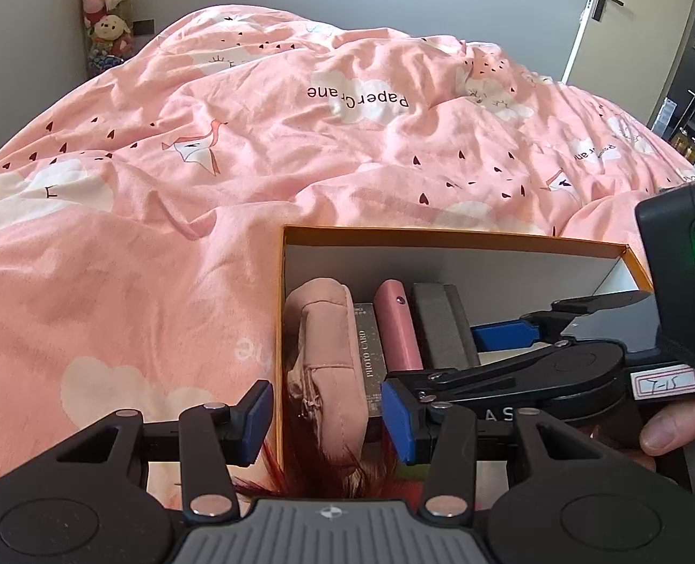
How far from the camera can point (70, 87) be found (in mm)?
1471

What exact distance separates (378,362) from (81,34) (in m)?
2.219

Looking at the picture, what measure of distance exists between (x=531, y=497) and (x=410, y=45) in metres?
0.847

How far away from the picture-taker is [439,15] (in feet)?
5.508

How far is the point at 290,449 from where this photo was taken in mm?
177

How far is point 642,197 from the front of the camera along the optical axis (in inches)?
20.96

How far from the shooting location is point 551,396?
0.127 meters

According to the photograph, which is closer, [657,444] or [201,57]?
[657,444]

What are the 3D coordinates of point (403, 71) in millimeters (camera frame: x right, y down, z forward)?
(107, -388, 662)

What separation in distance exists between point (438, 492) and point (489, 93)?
925 mm

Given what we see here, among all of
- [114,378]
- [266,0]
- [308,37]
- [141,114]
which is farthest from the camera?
[266,0]

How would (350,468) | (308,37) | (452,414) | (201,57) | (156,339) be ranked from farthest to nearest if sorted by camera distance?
(308,37), (201,57), (156,339), (350,468), (452,414)

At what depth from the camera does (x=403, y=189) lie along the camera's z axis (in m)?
0.413

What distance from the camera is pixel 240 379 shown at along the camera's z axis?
26.6 centimetres

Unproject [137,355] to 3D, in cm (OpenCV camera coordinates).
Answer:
(-15.3, 5.3, 26.1)

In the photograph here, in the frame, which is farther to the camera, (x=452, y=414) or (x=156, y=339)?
(x=156, y=339)

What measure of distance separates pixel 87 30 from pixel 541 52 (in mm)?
2383

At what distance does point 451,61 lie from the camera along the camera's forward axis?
0.726 metres

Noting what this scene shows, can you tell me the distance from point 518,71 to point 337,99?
25.49 inches

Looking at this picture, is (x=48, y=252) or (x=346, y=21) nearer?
(x=48, y=252)

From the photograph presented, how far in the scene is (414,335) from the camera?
0.257m

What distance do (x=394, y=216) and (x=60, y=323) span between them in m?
0.318

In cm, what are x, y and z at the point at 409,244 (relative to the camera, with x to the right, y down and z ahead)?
(4.2, -2.6, 27.2)
